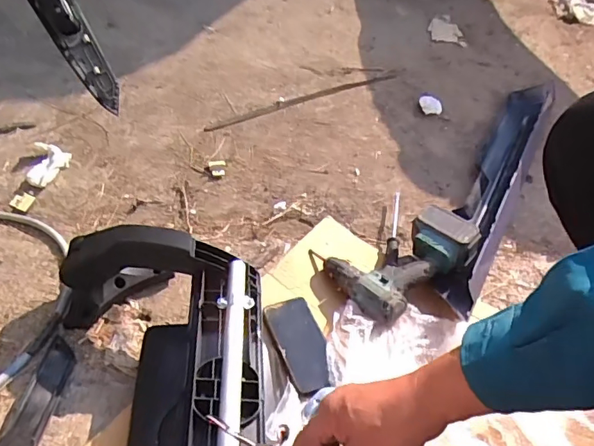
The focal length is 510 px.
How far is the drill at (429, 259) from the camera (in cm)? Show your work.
Opposite edges: (362, 312), (471, 222)
Physical span ~ 24.8 cm
Apparent span = sqrt((471 - 362)**2 + (312 - 222)**2) = 141 px
Distance from the camera = focal length * physical span / apparent span = 510 * 24.8 / 141 = 89.7 cm
